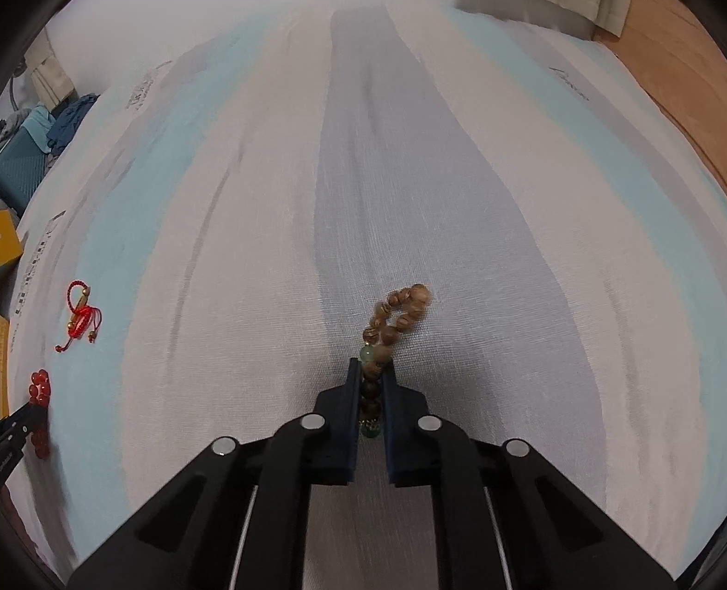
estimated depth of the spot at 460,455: 6.2 cm
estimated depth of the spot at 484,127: 23.5 cm
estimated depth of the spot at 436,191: 19.1 cm
